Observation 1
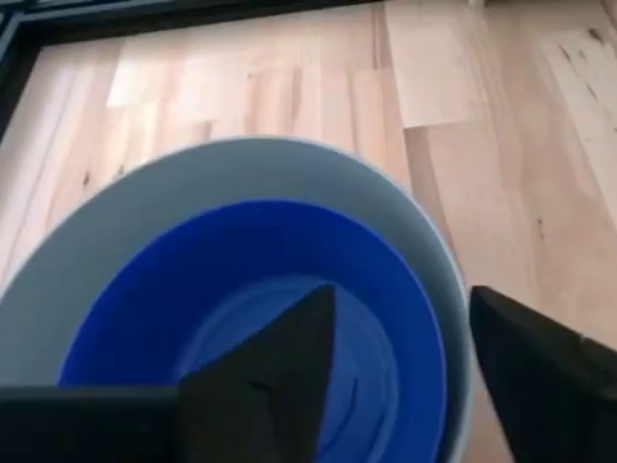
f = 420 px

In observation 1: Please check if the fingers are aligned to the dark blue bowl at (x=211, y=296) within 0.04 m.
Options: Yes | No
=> No
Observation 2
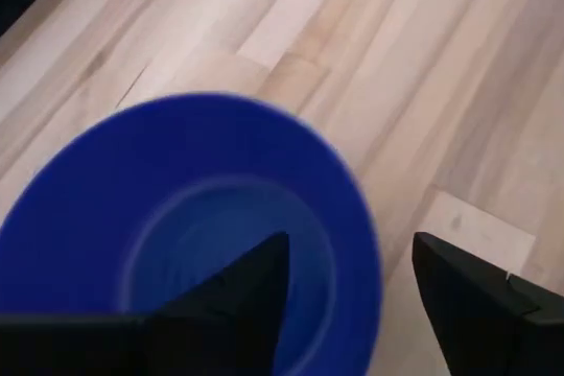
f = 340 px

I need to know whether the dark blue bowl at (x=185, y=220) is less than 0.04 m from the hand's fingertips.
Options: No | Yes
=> No
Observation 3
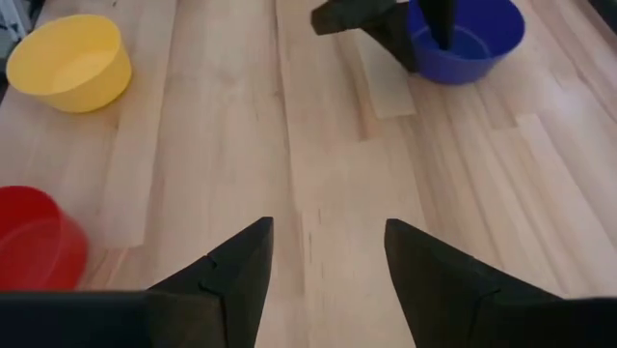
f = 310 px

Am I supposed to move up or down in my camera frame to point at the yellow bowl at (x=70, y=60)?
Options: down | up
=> up
